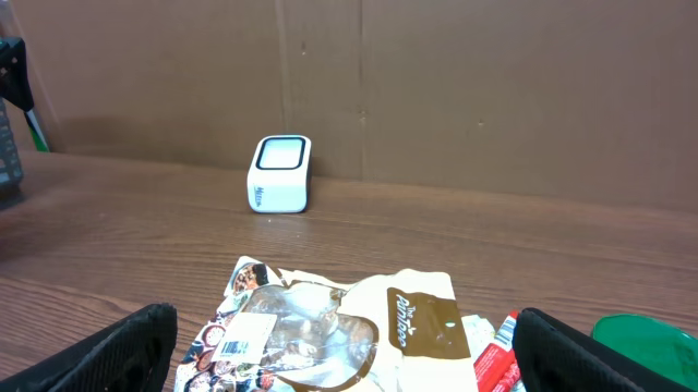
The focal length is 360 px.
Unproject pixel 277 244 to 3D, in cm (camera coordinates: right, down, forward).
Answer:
(-9.0, 6.6, 46.7)

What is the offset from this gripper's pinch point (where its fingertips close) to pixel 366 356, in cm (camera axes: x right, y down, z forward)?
(1.6, 9.0, 17.6)

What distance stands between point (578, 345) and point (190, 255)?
0.452m

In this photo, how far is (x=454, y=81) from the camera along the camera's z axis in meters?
0.543

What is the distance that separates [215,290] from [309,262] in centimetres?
10.9

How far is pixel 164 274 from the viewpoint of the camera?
0.412 meters

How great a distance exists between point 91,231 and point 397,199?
1.511 feet

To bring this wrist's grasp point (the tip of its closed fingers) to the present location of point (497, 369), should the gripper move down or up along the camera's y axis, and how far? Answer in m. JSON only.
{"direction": "down", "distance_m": 0.089}

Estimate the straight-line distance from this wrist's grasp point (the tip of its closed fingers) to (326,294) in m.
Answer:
0.268

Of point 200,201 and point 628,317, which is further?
point 200,201

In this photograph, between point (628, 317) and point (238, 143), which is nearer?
point (628, 317)

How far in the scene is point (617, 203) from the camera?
54.7 centimetres

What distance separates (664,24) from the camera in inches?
17.50

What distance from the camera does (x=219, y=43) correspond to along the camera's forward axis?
633 millimetres

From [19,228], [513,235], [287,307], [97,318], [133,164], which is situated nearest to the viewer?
[287,307]

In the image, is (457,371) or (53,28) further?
(53,28)

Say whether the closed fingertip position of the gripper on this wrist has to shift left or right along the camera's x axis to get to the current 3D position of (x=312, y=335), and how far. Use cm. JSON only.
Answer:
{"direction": "left", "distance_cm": 2.7}

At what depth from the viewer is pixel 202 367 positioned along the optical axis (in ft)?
0.886

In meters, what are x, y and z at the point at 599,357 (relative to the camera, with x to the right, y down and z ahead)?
(0.047, 0.030, 0.065)

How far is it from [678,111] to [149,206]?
0.791m

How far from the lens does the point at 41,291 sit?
390 millimetres

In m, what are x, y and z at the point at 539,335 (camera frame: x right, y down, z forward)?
(0.045, 0.033, 0.082)

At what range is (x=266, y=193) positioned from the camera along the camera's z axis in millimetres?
530

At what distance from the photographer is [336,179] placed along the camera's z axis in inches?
26.29

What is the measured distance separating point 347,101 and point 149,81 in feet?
1.381

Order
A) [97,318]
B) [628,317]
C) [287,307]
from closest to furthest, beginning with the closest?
[628,317] < [287,307] < [97,318]

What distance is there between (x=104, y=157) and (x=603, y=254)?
100.0 centimetres
